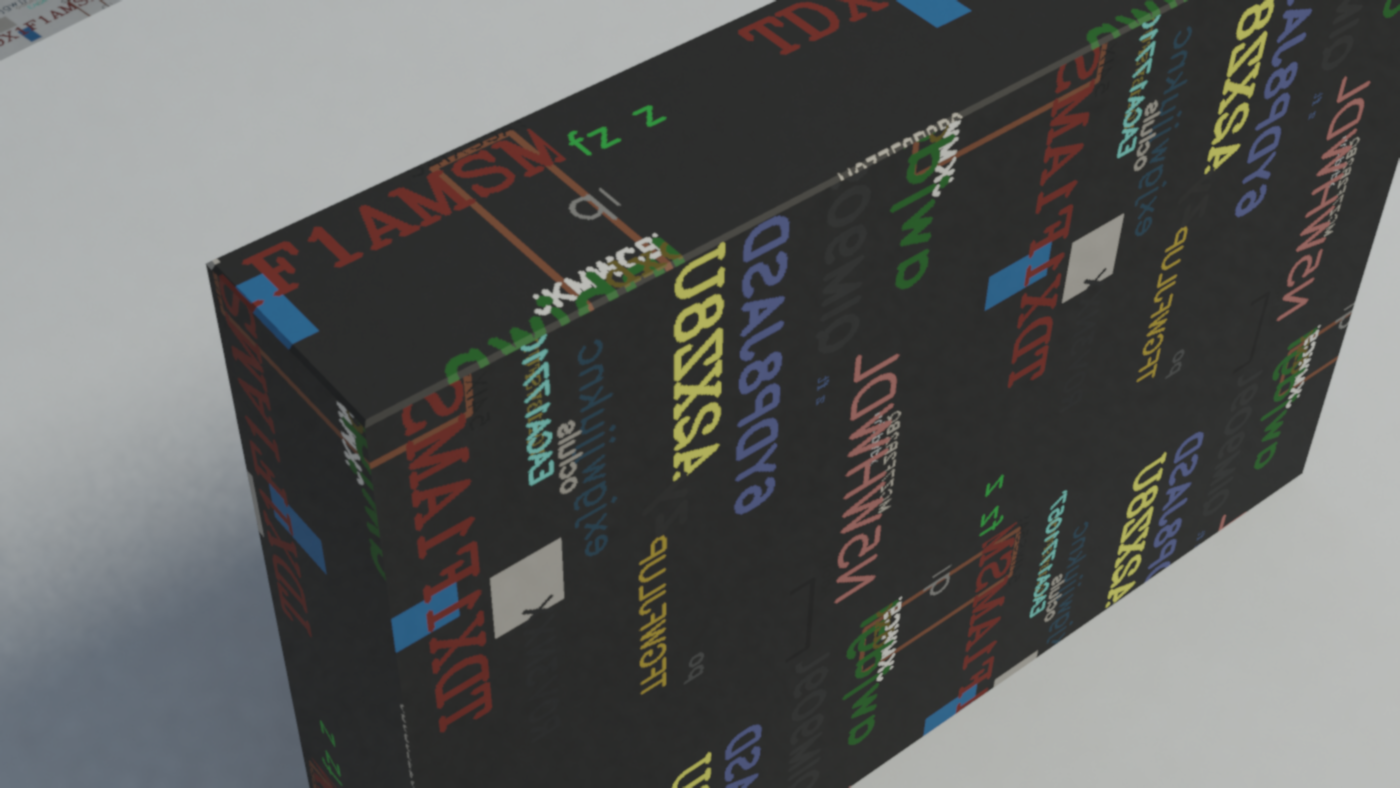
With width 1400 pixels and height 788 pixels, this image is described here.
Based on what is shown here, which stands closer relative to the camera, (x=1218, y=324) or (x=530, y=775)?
(x=530, y=775)

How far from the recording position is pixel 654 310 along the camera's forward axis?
357mm

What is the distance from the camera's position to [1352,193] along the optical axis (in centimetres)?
51.0

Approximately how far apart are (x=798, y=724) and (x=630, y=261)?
0.532ft

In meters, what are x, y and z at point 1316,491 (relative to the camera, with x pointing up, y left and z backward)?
(-0.027, -0.170, -0.590)

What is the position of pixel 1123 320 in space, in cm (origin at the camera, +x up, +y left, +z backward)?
(1.6, -9.3, -47.0)

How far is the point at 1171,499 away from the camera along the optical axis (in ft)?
1.79

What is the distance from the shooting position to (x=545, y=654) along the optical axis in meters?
0.40

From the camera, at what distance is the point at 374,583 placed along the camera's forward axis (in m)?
0.36

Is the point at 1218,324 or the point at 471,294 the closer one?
the point at 471,294

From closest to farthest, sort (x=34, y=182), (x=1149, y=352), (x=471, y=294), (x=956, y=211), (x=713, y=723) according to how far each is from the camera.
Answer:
(x=471, y=294)
(x=956, y=211)
(x=713, y=723)
(x=1149, y=352)
(x=34, y=182)

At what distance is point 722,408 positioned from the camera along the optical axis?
0.39 m

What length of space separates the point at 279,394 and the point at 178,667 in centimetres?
21.1

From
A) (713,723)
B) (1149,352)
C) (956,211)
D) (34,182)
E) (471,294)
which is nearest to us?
(471,294)

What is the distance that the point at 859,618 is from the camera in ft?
1.54

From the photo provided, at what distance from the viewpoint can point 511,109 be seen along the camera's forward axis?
0.71m

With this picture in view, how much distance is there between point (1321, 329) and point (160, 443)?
0.31 metres

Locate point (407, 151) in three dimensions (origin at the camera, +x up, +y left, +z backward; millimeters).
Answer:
(78, 94, -691)

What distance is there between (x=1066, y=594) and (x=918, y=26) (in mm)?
186

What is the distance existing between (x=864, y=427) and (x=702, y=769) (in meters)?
0.09

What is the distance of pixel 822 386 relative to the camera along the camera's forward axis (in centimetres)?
40.5

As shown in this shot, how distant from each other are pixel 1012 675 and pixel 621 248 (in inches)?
9.04
